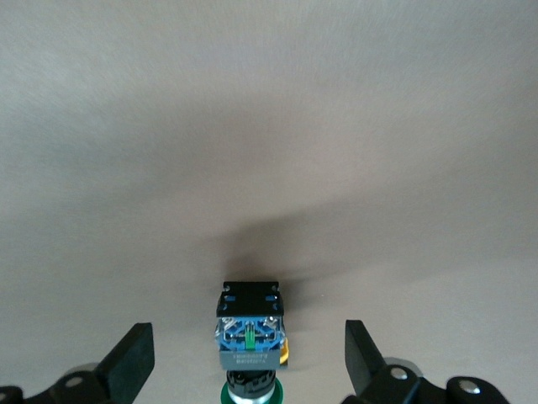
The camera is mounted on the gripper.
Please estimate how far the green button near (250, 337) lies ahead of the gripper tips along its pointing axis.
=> 0.7 centimetres
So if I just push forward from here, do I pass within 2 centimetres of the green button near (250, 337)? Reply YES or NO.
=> YES
